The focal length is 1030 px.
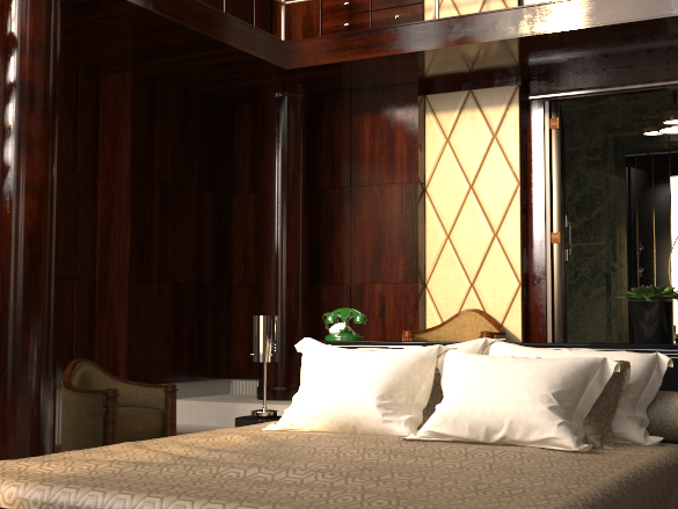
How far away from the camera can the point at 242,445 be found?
2.89 meters

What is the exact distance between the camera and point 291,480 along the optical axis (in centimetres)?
223

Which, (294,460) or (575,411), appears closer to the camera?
(294,460)

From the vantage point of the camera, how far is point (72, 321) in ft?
19.0

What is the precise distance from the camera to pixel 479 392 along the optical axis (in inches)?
115

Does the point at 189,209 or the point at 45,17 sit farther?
the point at 189,209

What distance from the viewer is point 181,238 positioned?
6331 millimetres

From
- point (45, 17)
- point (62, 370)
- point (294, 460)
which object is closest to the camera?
point (294, 460)

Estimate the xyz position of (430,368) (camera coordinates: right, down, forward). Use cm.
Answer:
(28, 35, 317)

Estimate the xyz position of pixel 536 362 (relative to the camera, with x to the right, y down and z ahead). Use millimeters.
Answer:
(564, 309, 2956)

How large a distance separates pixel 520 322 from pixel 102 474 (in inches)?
156

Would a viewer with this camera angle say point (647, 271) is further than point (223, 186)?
Yes

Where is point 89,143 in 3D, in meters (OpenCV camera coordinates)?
(-1.45, -0.65, 5.96)

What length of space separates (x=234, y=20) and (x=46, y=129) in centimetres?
150

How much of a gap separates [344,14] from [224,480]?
4936mm

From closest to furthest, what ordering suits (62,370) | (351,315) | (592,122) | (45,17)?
(351,315), (45,17), (62,370), (592,122)

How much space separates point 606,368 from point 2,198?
260 cm

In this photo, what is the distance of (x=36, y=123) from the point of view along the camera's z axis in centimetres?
432

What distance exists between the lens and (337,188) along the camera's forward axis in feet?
21.3

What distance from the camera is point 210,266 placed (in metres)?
6.59

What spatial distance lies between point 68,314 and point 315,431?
2855 millimetres

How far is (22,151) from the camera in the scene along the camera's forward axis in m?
4.29

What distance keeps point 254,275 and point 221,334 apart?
44cm
